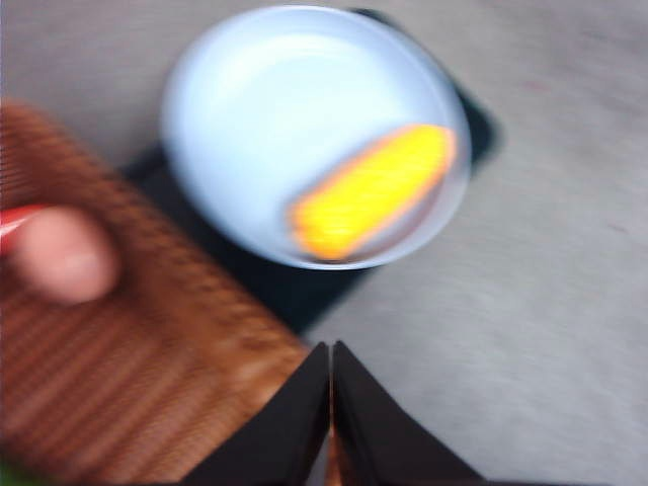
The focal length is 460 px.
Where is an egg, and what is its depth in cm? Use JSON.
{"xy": [64, 255], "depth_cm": 25.2}
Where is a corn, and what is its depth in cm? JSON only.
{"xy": [392, 174], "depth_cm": 30.9}
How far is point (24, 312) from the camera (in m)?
0.28
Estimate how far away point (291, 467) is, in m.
0.07
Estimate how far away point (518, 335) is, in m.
0.33
